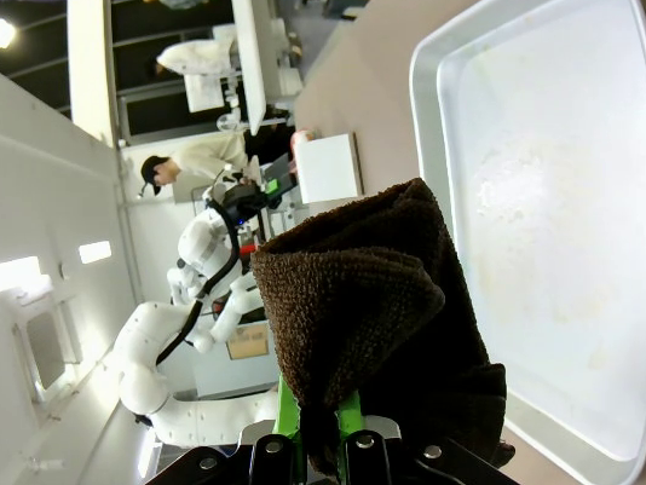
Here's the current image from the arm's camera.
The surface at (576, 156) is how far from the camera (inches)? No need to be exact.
Roughly 11 in.
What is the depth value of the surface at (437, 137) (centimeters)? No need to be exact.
45 cm, roughly.
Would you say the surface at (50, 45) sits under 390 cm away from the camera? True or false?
false
